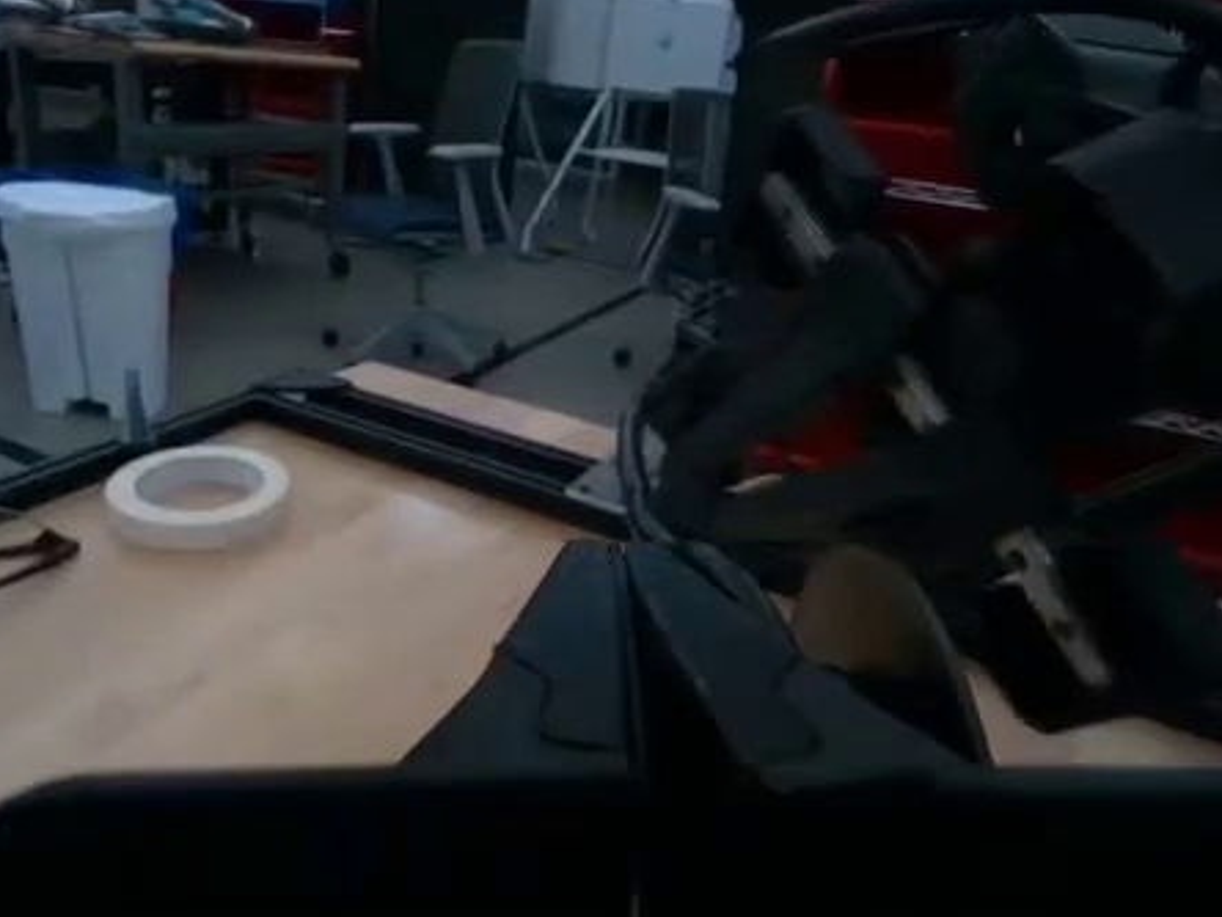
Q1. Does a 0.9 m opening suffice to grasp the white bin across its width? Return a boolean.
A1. True

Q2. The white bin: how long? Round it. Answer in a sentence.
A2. That's around 0.6 m.

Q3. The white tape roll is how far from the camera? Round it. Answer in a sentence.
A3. It's 0.5 m away.

